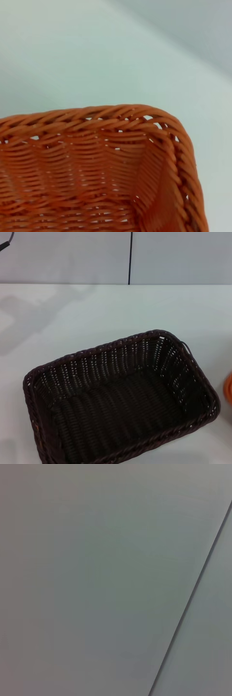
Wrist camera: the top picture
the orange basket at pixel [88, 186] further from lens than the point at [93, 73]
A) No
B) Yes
A) No
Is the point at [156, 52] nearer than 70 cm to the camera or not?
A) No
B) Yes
B) Yes
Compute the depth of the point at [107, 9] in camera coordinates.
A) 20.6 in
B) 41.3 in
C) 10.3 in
A) 20.6 in
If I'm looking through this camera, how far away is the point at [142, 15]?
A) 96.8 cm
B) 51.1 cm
B) 51.1 cm
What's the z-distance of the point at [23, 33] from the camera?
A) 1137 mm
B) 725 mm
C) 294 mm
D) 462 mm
D) 462 mm
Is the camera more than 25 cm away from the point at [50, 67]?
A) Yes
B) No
A) Yes
